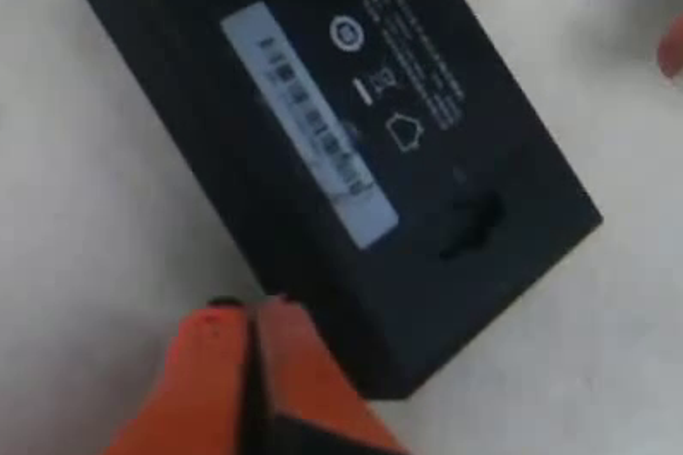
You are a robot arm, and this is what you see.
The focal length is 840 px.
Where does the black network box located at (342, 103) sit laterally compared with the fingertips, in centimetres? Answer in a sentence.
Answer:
Centering the tool tip on the black network box located at (342, 103) calls for a sideways translation of 1.3 cm right.
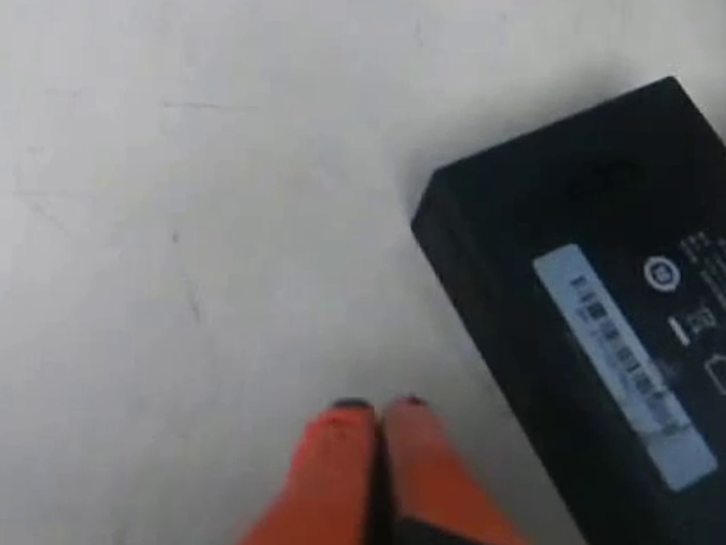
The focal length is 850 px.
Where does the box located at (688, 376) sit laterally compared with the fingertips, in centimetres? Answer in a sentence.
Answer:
Centering the tool tip on the box located at (688, 376) calls for a sideways translation of 4.7 cm right.
